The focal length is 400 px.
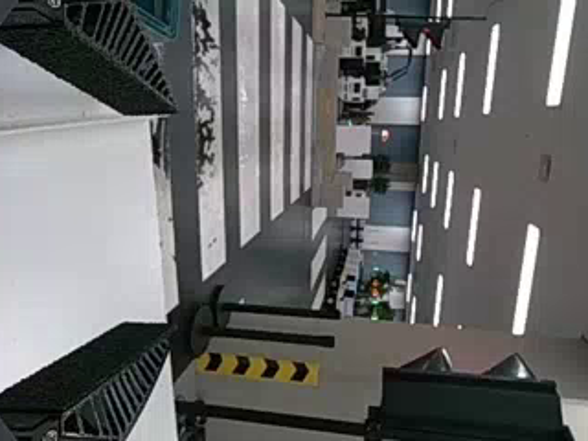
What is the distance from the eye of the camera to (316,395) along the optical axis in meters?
2.532

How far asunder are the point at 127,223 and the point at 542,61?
15.210ft

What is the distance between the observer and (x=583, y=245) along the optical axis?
2929 mm

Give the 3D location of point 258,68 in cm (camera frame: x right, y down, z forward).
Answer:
(-30.6, -132.6, 349.3)

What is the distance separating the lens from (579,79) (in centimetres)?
311.3

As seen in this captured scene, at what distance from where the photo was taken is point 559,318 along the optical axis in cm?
322.8

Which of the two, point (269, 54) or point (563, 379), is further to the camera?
point (269, 54)

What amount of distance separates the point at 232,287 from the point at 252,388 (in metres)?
0.857

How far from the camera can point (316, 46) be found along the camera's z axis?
6.202 meters

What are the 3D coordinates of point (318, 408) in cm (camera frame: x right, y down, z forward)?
(16.2, 120.5, 253.7)

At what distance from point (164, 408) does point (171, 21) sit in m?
0.623

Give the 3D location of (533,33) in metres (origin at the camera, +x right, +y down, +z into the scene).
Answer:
(2.635, -2.055, 4.166)

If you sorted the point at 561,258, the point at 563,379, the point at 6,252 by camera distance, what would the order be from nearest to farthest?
the point at 6,252 → the point at 563,379 → the point at 561,258

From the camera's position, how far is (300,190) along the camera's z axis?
576.6cm

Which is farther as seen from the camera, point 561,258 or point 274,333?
point 561,258

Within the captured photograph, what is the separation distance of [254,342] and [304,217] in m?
3.491

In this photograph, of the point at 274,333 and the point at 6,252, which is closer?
the point at 6,252

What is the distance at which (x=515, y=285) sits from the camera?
4.287 m

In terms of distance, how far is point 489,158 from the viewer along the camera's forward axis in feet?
18.404

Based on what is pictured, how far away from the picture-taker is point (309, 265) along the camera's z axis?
697.6 cm

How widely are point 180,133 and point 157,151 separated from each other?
273mm

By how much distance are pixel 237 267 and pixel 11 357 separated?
2.931 meters

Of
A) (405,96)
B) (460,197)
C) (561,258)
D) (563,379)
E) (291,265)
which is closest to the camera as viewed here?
(563,379)
